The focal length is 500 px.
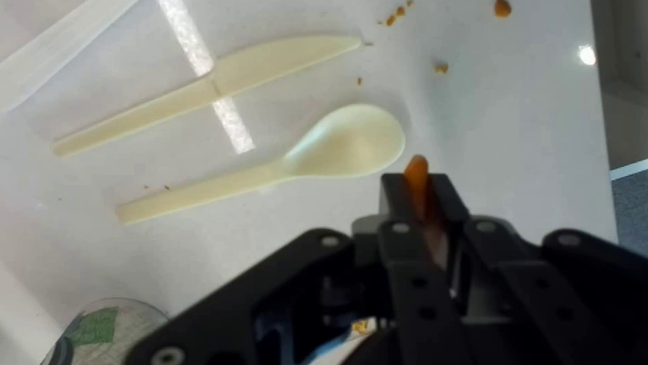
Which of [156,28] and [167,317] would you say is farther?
[167,317]

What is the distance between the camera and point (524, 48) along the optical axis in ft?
0.69

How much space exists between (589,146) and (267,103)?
0.15m

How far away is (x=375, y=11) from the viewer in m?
0.20

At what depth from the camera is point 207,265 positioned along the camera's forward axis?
26.6cm

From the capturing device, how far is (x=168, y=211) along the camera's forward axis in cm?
24.8

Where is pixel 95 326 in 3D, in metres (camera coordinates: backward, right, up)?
(-0.256, -0.116, -0.073)

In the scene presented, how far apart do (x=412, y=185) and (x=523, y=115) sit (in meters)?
0.09

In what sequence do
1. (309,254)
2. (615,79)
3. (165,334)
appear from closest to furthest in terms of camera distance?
(165,334) → (309,254) → (615,79)

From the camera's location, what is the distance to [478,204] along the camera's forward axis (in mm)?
251

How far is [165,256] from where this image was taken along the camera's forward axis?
262mm

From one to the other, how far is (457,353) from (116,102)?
0.19 meters

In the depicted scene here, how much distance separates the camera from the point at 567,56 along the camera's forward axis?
0.21 meters

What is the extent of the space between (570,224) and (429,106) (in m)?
0.10

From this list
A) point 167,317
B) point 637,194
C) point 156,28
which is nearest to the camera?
point 156,28

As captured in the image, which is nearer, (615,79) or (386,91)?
(386,91)

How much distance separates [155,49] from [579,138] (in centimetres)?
19.6

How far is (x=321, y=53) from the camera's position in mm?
208

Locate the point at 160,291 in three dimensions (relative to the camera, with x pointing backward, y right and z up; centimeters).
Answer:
(-27.4, -8.9, -5.9)

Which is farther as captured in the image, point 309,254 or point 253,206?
point 253,206

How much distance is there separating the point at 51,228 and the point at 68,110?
0.224ft

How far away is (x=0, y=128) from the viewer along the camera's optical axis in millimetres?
222

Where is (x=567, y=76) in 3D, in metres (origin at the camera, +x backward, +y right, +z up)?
(-0.219, 0.107, 0.047)
